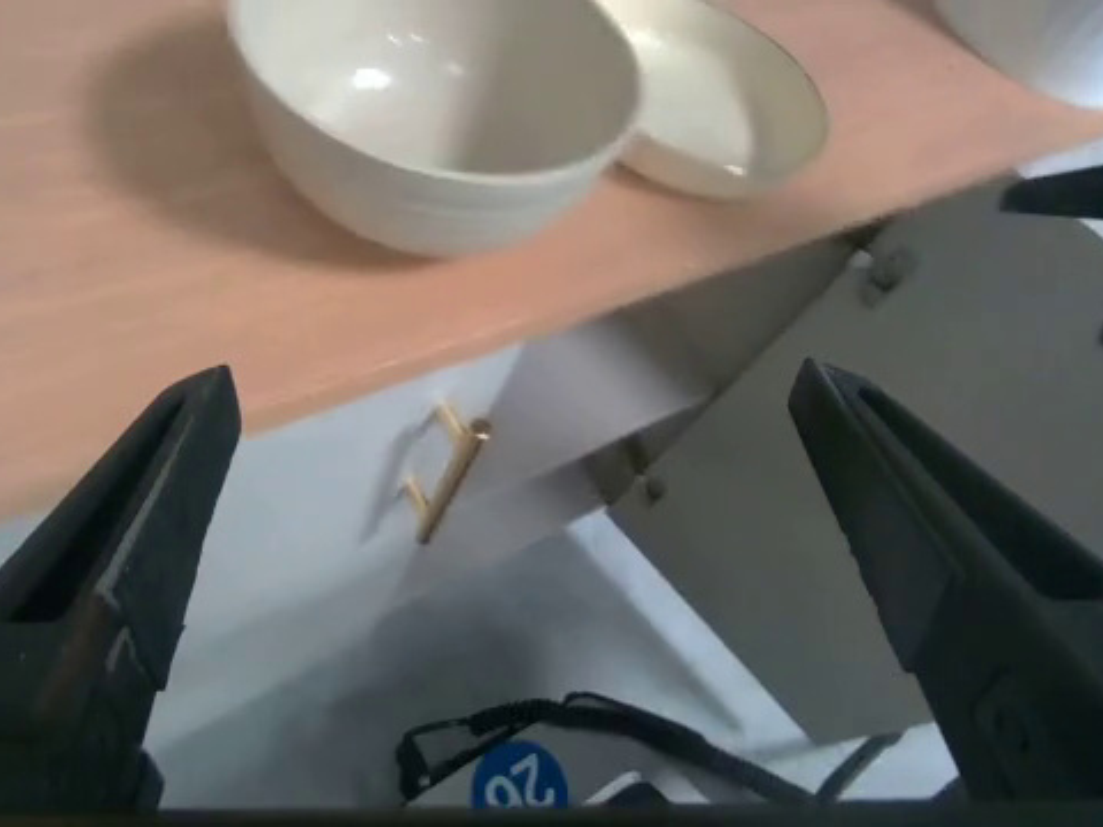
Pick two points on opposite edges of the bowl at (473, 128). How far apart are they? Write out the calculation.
True span: about 12.5 cm
Endpoints: (260, 128), (633, 128)
Apparent span = 633 - 260 = 373 px
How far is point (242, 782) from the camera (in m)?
0.825
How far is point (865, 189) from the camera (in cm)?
37.6
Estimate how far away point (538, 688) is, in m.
0.961
